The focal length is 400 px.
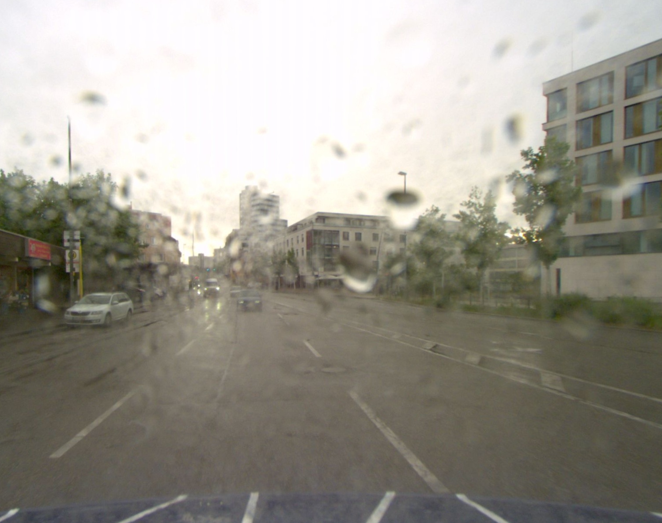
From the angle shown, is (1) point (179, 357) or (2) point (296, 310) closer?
(1) point (179, 357)

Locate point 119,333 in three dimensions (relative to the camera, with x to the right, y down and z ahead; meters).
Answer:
(-8.30, 2.79, 14.24)

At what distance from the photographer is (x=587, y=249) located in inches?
1619

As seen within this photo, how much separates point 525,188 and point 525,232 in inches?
83.7

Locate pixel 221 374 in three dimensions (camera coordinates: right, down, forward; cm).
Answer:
(-221, 224, 754)

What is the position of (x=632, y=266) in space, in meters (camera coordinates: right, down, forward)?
(23.84, 0.64, 38.41)

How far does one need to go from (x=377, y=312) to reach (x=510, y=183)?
28.7 ft

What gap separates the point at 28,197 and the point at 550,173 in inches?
1328

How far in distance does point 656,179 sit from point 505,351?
35285 millimetres

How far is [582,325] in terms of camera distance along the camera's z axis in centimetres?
1543

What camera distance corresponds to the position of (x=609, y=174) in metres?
40.0

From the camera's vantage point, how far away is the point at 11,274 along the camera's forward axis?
798 inches

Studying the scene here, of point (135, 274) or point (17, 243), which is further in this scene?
point (135, 274)

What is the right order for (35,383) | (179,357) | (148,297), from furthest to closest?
1. (148,297)
2. (179,357)
3. (35,383)

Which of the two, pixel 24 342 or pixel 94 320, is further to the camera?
pixel 94 320

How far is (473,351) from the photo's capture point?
10293mm

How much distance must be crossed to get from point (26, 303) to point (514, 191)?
26181mm

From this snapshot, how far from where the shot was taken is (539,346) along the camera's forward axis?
11186mm

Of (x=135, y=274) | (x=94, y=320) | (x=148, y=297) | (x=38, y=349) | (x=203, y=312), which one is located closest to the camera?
(x=38, y=349)

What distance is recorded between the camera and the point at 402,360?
904 cm

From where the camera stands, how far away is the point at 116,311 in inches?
639

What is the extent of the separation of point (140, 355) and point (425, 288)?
47905 millimetres

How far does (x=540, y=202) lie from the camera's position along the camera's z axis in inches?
713
